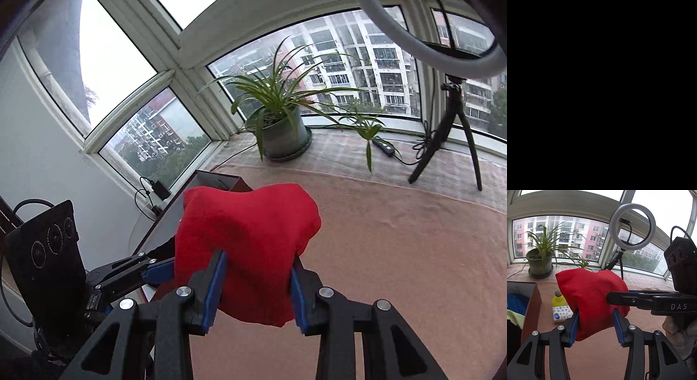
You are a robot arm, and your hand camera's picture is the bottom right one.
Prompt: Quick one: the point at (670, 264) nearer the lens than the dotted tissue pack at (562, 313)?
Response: Yes.

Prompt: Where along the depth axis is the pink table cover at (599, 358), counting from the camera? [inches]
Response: 8.5in.

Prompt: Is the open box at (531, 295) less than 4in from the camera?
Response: No.

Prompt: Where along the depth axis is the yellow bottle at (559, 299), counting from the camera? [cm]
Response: 28.9cm.

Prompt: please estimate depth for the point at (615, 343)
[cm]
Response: 27.0cm.

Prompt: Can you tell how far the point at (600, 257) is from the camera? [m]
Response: 0.593m.

